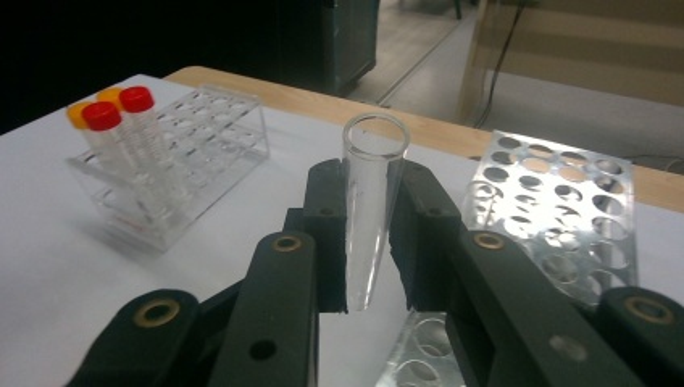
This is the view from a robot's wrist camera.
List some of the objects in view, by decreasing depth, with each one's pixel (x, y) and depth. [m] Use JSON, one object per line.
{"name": "clear acrylic tube rack", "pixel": [215, 136], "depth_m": 0.310}
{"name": "clear acrylic tube rack", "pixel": [571, 210], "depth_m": 0.226}

